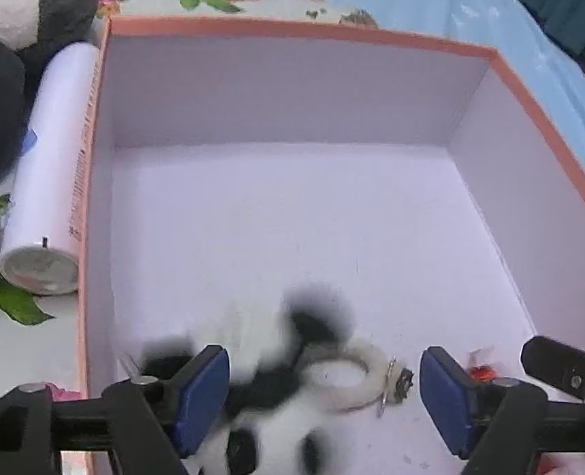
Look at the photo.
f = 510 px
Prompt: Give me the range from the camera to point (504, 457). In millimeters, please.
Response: 69 millimeters.

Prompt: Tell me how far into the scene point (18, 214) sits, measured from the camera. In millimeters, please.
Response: 274 millimeters.

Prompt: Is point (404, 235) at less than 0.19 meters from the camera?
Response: No.

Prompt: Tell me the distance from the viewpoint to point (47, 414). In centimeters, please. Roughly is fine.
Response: 8 centimeters.

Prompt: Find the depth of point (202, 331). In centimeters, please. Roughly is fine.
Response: 31 centimeters.

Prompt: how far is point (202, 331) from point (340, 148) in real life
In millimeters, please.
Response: 202 millimeters.

